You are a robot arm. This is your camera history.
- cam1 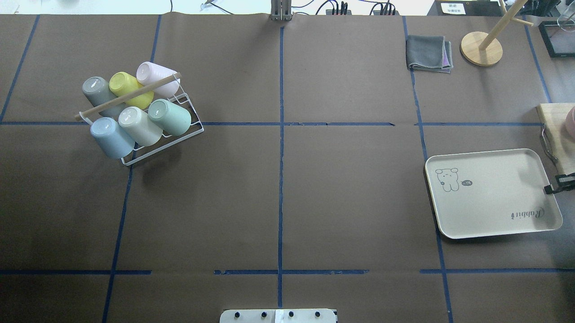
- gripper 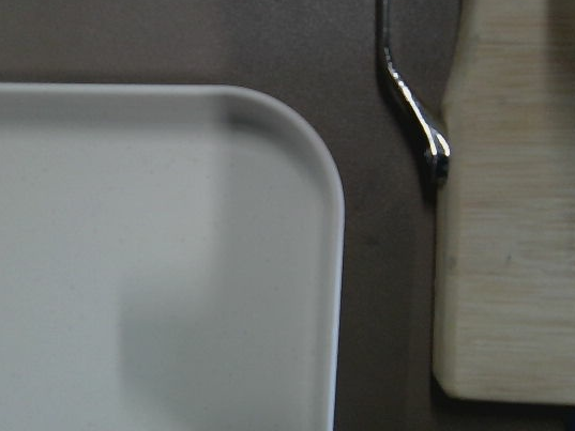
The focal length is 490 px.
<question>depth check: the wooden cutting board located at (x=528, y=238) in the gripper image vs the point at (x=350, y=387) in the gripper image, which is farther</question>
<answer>The point at (x=350, y=387) in the gripper image</answer>
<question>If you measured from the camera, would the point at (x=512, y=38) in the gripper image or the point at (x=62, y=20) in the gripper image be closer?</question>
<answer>The point at (x=512, y=38) in the gripper image</answer>
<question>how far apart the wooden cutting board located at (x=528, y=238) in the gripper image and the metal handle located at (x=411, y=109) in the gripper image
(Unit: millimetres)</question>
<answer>47 millimeters</answer>
